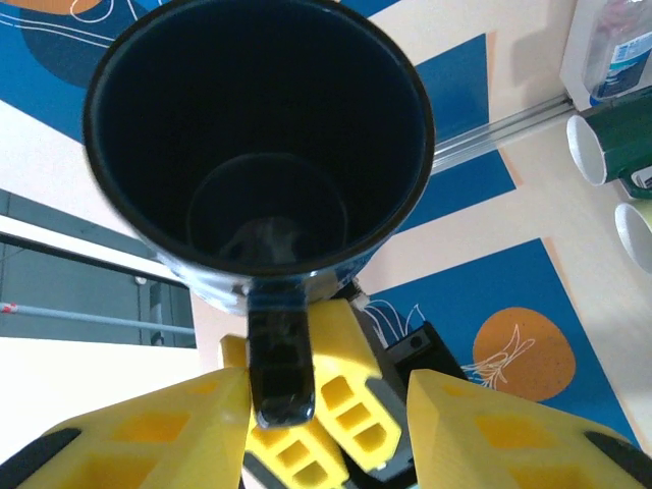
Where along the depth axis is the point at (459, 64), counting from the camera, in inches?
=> 25.3 inches
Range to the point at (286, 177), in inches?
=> 6.0 inches
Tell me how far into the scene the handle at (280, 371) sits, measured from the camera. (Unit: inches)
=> 3.8 inches
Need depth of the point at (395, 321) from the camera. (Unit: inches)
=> 31.7 inches
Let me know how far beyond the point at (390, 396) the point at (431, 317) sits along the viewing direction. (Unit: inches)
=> 25.7 inches
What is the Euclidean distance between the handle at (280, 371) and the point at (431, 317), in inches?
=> 28.7 inches
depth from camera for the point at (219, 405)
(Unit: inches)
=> 2.8 inches
